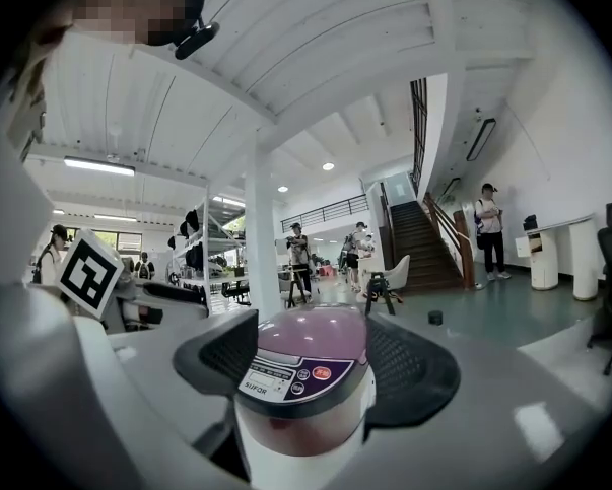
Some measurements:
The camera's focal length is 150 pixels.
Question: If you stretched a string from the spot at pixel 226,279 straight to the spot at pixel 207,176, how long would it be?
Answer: 210 centimeters.

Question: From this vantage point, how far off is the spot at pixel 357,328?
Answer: 26 centimeters.

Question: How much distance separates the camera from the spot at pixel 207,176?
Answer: 242 centimeters.

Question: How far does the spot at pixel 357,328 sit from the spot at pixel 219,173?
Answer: 289 centimeters.

